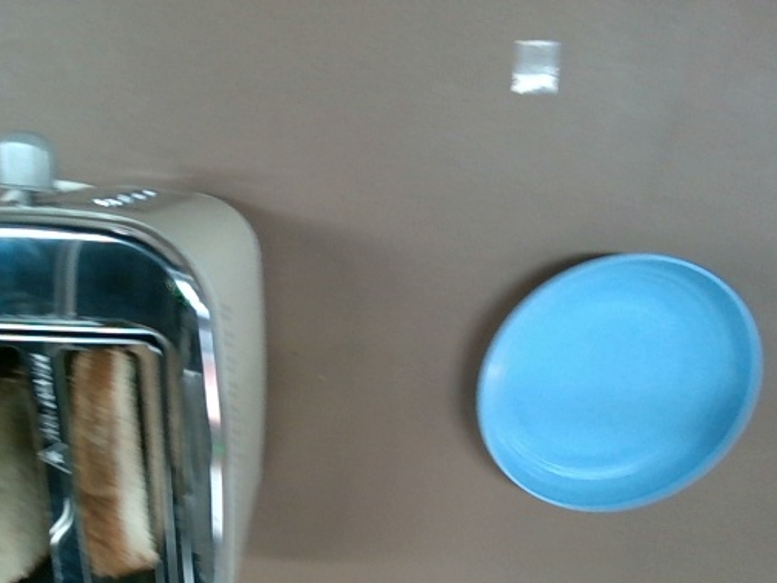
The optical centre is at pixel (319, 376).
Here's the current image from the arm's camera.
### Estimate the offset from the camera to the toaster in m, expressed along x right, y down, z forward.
-0.110, -0.041, 0.241

